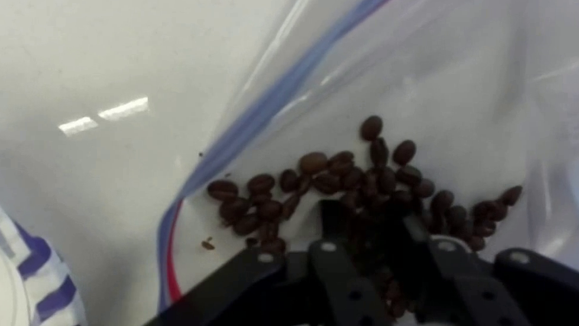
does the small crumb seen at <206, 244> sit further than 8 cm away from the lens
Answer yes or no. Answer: Yes
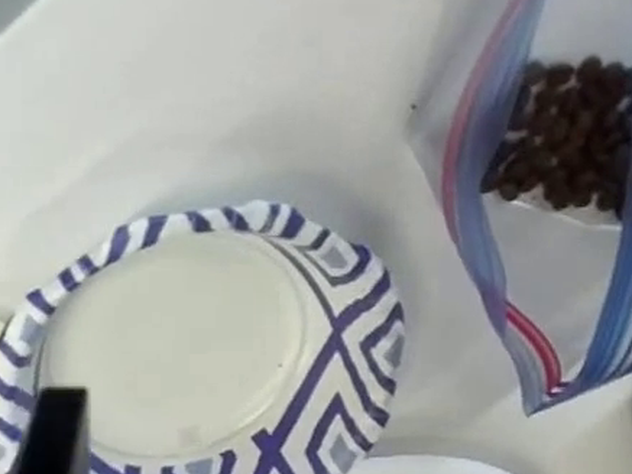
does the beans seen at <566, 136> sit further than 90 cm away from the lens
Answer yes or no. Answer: No
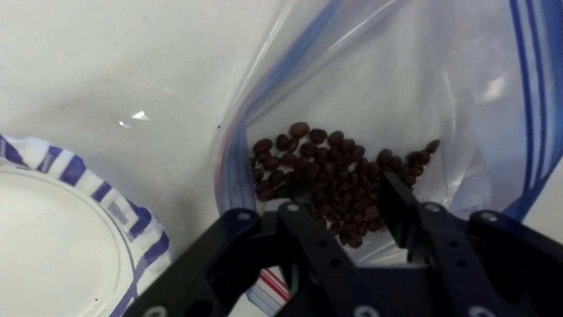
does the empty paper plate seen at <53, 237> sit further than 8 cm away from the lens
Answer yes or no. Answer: Yes
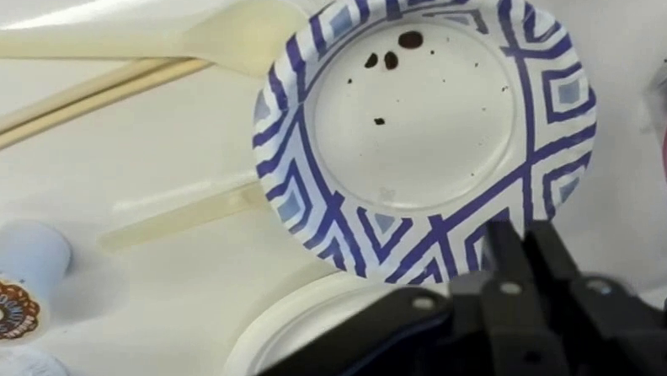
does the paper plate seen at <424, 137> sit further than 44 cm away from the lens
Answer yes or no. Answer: No
